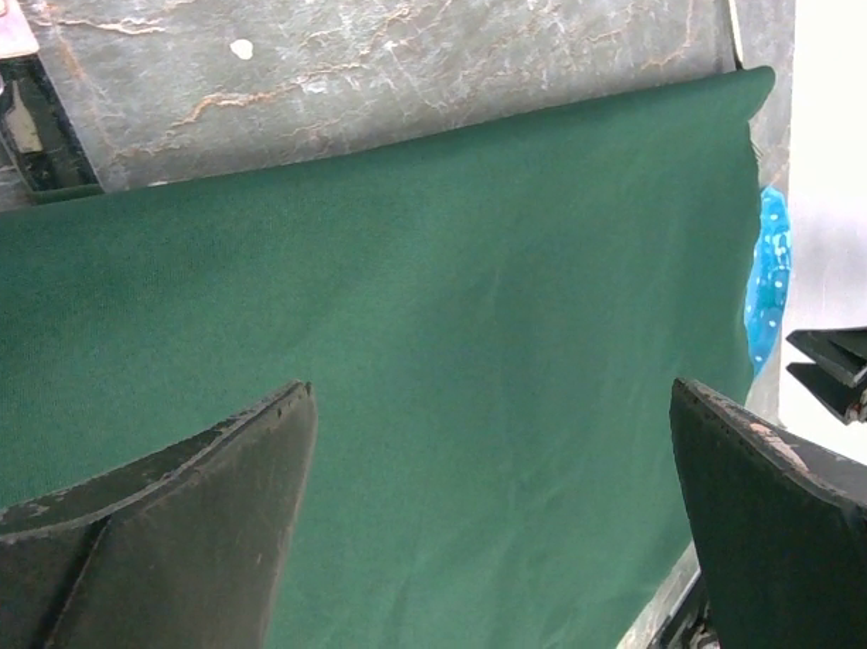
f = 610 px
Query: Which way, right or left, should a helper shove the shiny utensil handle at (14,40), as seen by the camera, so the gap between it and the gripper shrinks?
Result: right
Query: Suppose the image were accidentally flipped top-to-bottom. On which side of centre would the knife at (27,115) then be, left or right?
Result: left
